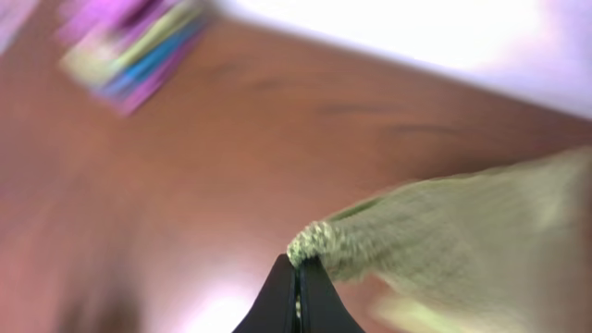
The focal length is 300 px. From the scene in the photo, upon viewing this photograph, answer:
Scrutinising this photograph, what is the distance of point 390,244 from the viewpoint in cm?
30.9

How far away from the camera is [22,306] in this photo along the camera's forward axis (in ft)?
1.52

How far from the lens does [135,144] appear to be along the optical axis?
48.8 cm

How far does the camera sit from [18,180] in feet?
1.75

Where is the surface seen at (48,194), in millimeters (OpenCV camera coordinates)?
(-418, 51, 508)

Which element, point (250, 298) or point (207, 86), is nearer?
point (250, 298)

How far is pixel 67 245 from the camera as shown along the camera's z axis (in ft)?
1.55

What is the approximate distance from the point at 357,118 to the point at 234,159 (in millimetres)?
184

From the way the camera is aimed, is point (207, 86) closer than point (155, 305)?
No

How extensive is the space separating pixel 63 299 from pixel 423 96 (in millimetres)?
599

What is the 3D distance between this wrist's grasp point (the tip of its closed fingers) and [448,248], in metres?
0.26

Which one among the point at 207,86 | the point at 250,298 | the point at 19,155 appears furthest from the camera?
the point at 19,155

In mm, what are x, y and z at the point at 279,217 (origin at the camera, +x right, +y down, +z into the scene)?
(-18, 70, 401)

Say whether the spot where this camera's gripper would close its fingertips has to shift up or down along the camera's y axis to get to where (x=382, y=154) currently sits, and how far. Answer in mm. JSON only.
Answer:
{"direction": "up", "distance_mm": 48}

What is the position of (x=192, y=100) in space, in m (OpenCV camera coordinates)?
(-0.162, -0.104, 0.482)

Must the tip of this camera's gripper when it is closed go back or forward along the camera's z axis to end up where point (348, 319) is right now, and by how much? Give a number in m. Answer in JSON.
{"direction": "back", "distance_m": 0.038}

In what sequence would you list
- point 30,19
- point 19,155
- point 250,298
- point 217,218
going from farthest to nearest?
point 30,19, point 19,155, point 217,218, point 250,298

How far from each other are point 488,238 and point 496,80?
20.6cm

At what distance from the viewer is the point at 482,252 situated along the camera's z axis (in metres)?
0.30

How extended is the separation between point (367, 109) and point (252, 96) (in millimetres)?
173

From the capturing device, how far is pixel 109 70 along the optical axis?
0.46m

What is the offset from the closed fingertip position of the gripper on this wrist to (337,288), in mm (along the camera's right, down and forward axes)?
(54, 115, 270)

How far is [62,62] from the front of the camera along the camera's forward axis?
0.58 m

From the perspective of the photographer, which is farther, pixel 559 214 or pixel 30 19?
pixel 30 19

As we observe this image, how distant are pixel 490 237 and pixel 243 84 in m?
0.38

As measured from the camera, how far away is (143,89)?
0.49m

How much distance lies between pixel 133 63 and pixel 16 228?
0.35 metres
